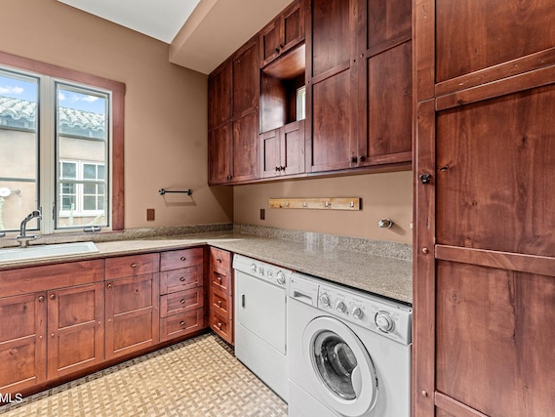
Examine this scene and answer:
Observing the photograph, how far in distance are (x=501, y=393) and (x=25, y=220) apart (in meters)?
2.86

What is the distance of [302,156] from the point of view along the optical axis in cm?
197

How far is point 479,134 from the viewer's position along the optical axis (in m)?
0.89

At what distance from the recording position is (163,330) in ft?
7.37

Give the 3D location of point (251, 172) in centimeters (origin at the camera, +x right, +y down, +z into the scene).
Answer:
(-24, -33, 247)

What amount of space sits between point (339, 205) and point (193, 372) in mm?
1670

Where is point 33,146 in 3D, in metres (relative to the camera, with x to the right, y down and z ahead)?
(-2.00, -0.50, 2.15)

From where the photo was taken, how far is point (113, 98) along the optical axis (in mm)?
2477

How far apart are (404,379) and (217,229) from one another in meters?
2.46

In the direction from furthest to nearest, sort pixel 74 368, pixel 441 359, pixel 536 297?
pixel 74 368, pixel 441 359, pixel 536 297

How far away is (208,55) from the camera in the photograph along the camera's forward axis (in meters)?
2.66

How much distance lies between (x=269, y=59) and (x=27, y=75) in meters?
1.95

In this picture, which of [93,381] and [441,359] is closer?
[441,359]

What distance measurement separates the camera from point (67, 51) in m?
2.24

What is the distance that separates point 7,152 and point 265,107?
209cm

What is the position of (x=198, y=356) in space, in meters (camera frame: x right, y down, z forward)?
(-0.65, 1.21, 2.20)

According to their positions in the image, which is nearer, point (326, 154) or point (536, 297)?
point (536, 297)

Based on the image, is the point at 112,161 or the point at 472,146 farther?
the point at 112,161

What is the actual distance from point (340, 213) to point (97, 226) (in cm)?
218

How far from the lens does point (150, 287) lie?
216 cm

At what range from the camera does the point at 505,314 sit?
0.86 metres

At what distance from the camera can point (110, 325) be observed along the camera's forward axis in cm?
198

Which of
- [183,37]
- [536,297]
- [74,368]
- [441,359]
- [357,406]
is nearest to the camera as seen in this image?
[536,297]
